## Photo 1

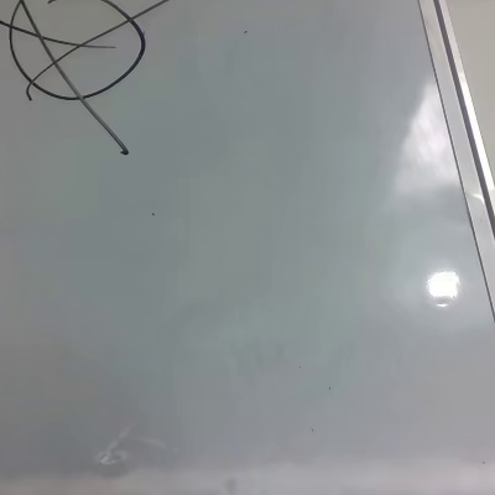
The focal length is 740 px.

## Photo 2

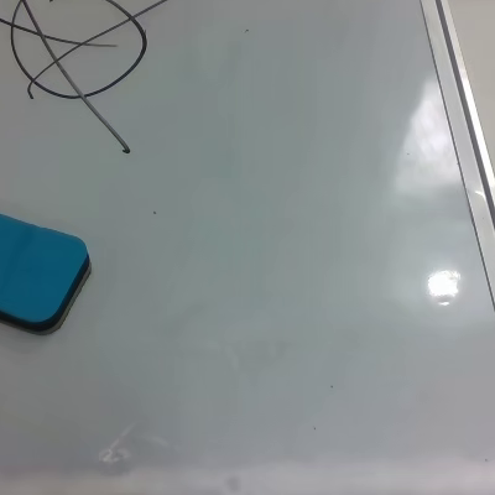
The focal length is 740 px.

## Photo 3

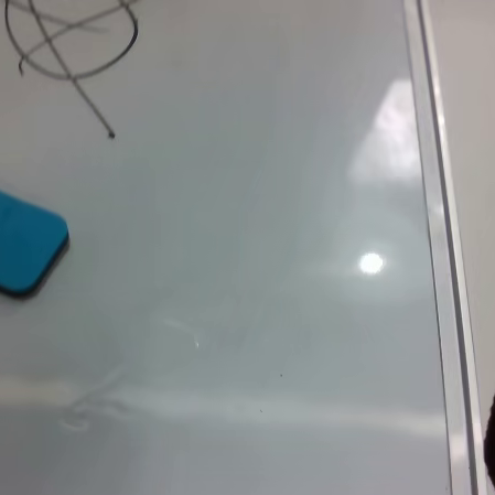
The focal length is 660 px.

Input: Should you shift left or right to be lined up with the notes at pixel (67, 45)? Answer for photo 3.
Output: Left
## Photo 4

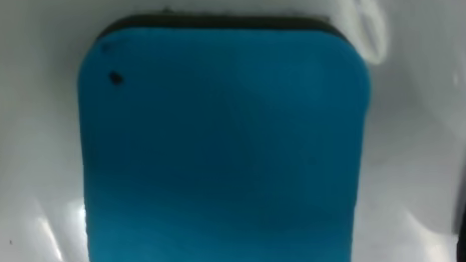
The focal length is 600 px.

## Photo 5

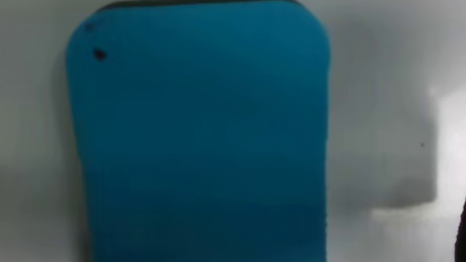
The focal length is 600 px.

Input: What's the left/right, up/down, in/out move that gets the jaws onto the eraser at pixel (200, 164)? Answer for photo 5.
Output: Left: 0.3 centimeters, then up: 0.9 centimeters, then forward: 1.5 centimeters
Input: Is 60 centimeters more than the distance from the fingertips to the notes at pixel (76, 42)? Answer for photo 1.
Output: Yes
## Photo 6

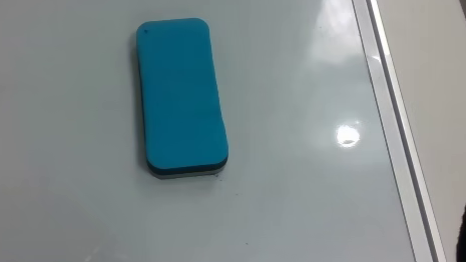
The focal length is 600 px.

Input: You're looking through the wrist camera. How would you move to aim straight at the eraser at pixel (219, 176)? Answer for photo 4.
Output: Right: 0.0 centimeters, then up: 1.9 centimeters
